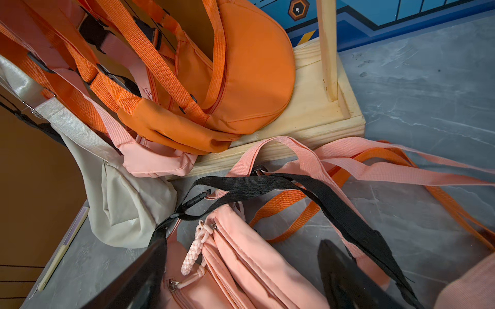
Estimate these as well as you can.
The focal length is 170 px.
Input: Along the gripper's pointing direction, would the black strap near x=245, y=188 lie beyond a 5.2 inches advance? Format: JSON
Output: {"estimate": true}
